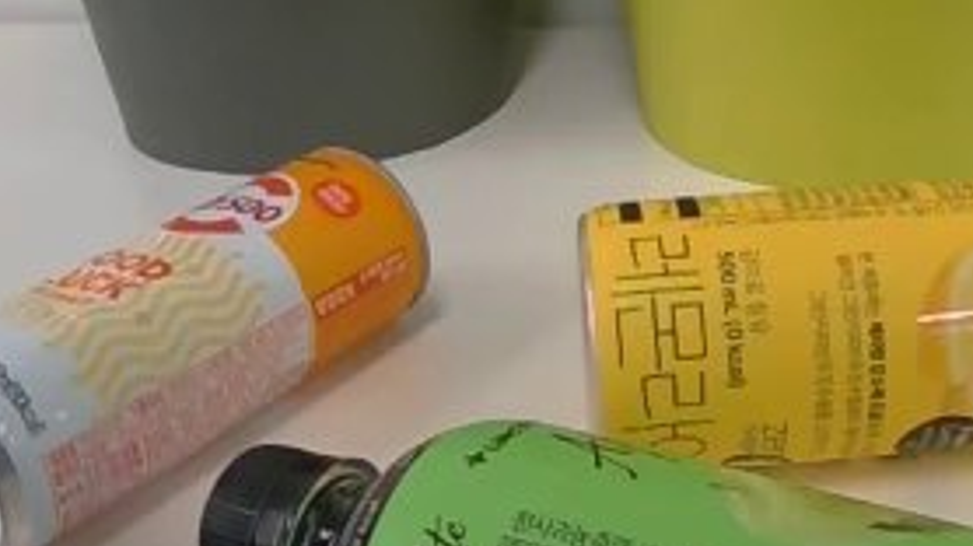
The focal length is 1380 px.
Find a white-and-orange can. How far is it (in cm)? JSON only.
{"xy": [61, 400], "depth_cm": 29.5}
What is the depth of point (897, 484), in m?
0.32
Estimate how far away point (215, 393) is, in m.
0.33
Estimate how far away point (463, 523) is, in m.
0.22
